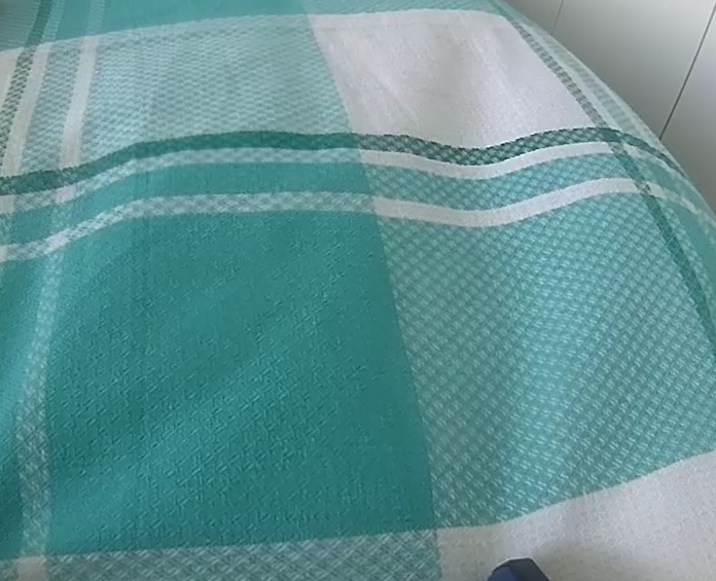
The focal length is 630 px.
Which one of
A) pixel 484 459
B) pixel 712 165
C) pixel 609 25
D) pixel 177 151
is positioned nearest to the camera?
pixel 484 459

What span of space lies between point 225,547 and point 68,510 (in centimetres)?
2.6

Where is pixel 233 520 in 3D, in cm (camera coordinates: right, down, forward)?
(-1.9, 3.6, 9.3)

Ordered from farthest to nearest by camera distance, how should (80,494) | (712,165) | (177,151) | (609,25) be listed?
(609,25) > (712,165) > (177,151) > (80,494)

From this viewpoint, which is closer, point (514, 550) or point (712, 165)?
point (514, 550)

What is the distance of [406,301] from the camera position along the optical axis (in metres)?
0.131

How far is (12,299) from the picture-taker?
115 mm

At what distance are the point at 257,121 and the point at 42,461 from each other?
0.344 feet

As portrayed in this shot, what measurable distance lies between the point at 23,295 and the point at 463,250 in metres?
0.096

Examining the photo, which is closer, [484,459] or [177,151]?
[484,459]

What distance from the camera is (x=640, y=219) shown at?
15.3 centimetres

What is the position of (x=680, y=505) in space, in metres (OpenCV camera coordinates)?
(0.068, 0.039, 0.112)

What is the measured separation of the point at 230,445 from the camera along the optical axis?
4.00 inches

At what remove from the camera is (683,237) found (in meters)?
0.155

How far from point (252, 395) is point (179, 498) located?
2.3 centimetres

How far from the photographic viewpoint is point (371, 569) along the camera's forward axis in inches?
3.71

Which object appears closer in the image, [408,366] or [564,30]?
[408,366]

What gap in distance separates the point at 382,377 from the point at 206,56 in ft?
0.404

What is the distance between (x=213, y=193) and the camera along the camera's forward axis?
14.2 cm

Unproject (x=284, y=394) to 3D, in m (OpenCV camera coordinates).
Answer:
(-0.013, 0.018, 0.111)

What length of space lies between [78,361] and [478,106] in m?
0.135

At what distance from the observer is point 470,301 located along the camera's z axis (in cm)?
13.5

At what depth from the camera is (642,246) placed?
0.146m
